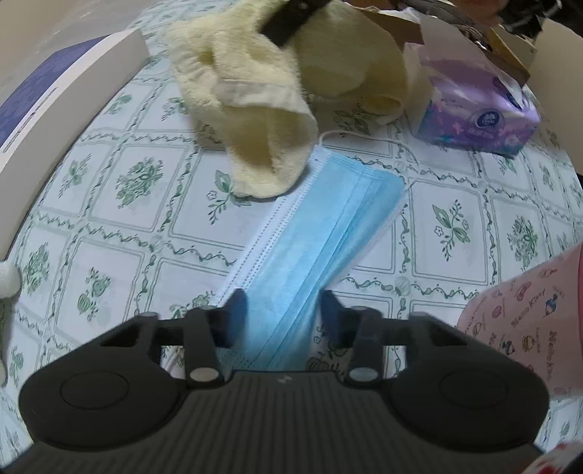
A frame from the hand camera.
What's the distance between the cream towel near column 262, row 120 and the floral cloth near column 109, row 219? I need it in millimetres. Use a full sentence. The distance of the cream towel near column 262, row 120 from the floral cloth near column 109, row 219 is about 141 millimetres.
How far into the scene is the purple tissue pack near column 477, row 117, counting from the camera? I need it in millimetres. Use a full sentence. The distance between the camera and the purple tissue pack near column 477, row 117 comes out to 192 millimetres.
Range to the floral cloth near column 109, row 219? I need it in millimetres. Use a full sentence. Measured from the camera, the floral cloth near column 109, row 219 is 184 millimetres away.
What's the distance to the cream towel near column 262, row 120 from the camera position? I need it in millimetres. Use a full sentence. The estimated depth of the cream towel near column 262, row 120 from the camera is 170 millimetres.
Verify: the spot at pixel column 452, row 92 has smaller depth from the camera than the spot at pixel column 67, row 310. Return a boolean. false
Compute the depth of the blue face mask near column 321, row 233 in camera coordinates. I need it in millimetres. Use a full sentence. From the viewpoint of this photo, the blue face mask near column 321, row 233 is 174 millimetres away.
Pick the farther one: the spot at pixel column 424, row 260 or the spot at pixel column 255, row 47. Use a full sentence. Ranking the spot at pixel column 424, row 260 and the spot at pixel column 255, row 47 by depth, the farther comes out as the spot at pixel column 424, row 260.
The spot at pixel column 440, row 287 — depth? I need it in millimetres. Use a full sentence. The spot at pixel column 440, row 287 appears at a camera distance of 158 millimetres.
